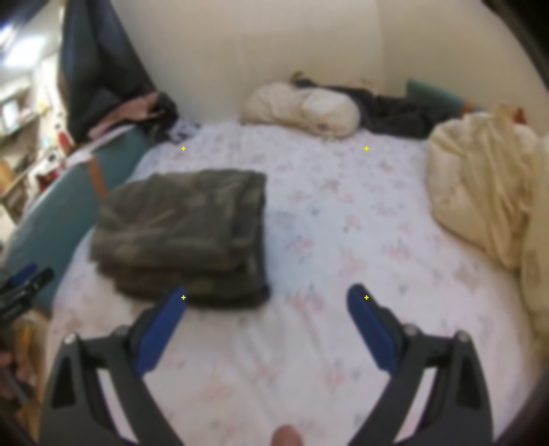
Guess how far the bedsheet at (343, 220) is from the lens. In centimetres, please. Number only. 39
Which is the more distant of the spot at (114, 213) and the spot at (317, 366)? spot at (114, 213)
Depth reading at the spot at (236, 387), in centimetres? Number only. 21
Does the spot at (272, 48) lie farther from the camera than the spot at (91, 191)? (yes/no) yes
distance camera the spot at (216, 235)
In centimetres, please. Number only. 25
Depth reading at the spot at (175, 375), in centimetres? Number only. 23
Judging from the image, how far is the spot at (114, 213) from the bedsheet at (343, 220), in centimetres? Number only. 42
